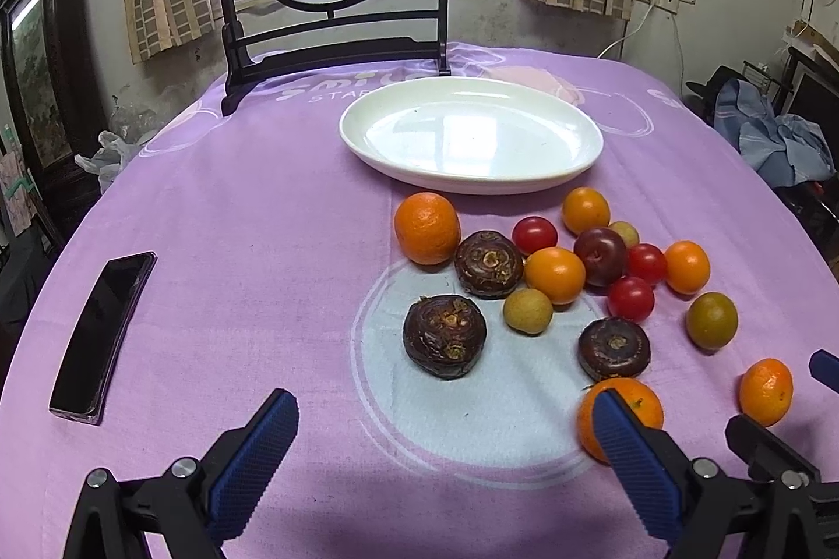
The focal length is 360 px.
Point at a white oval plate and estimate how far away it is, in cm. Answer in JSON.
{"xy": [450, 134], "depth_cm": 34.1}
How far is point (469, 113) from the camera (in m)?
0.372
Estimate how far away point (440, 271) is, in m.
0.233
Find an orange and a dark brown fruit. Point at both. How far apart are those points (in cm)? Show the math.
Orange: pixel (427, 231), depth: about 20.9 cm
Dark brown fruit: pixel (444, 328), depth: about 17.9 cm
Gap in the image plane: about 5.5 cm
Depth gap = 20.9 - 17.9 = 3.0 cm
Total distance = sqrt(gap in the image plane^2 + depth gap^2) = sqrt(5.5^2 + 3.0^2) = 6.3 cm
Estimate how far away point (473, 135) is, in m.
0.341
